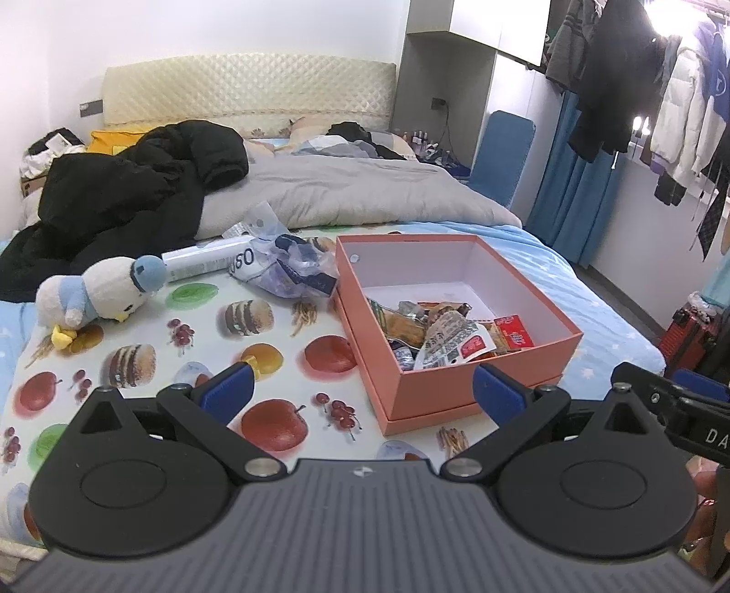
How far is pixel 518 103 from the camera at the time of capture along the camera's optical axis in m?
1.81

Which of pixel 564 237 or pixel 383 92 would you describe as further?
pixel 564 237

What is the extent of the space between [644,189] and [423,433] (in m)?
2.27

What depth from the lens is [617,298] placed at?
76.02 inches

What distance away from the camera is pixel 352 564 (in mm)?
38

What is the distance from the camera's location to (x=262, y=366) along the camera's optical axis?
0.48m

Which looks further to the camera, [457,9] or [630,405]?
[457,9]

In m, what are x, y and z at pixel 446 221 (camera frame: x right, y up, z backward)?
(0.247, 0.199, -0.999)

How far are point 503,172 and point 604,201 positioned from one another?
850 mm

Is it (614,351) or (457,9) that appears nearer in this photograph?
(614,351)

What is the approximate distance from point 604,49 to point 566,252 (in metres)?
1.60

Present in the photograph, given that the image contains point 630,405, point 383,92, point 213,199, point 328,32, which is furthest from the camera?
point 383,92

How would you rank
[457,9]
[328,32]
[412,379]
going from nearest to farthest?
[412,379], [457,9], [328,32]

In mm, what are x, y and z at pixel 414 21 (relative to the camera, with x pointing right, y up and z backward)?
(314, 1653, -1627)

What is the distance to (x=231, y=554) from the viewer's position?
0.04 m

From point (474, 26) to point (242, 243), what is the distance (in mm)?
1780

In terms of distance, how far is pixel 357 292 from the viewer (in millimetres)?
486

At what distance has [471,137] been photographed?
194.6cm

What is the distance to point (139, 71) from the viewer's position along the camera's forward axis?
1.32 meters

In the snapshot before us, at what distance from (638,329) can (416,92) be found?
2.15 metres

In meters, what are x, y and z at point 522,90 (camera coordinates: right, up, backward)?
(1.011, 1.266, -1.753)

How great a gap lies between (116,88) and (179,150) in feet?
4.10

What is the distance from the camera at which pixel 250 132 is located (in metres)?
1.78
